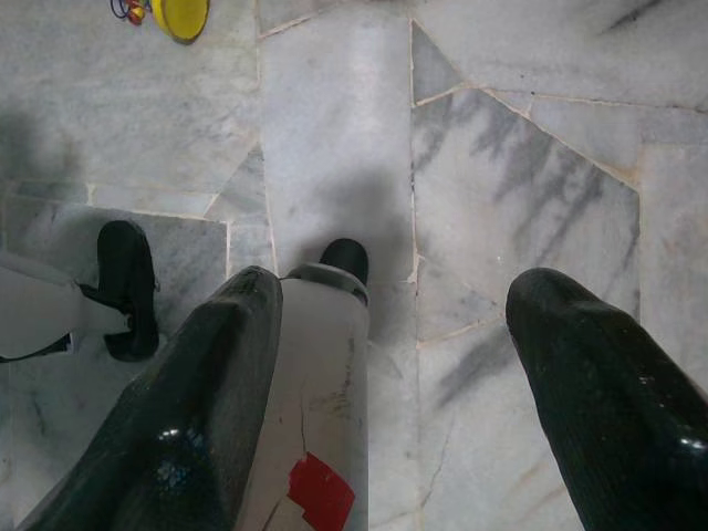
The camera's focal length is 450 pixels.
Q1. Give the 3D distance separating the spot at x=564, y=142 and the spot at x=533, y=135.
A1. Roughly 4.4 centimeters

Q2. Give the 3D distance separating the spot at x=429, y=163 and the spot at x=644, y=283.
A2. Roughly 35.1 centimeters

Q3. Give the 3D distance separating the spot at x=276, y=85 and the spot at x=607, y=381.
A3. Roughly 62.1 centimeters

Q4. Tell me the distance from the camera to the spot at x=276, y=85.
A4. Roughly 61.2 centimeters

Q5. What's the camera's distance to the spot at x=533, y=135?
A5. Roughly 60.8 centimeters

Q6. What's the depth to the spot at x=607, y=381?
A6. Roughly 6.4 centimeters

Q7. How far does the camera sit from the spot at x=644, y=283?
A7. Roughly 63.0 centimeters

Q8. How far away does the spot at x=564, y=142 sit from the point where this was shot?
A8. Roughly 60.9 centimeters

